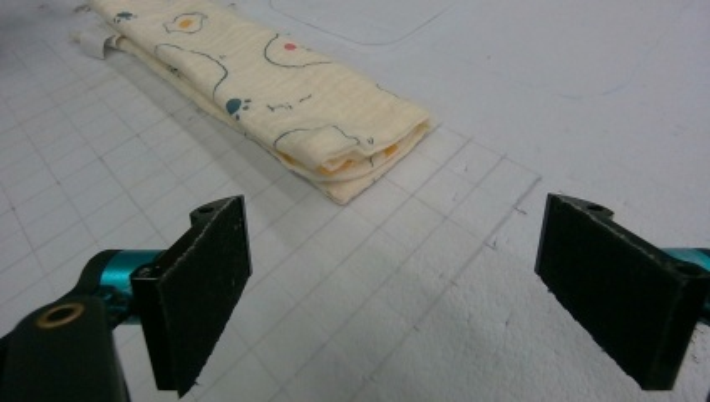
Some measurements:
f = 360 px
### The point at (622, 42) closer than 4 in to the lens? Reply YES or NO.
NO

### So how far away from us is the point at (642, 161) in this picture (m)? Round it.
about 0.17 m

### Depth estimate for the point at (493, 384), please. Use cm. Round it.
about 12 cm

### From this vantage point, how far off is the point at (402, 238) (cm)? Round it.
about 16 cm

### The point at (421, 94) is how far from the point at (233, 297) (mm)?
about 172 mm

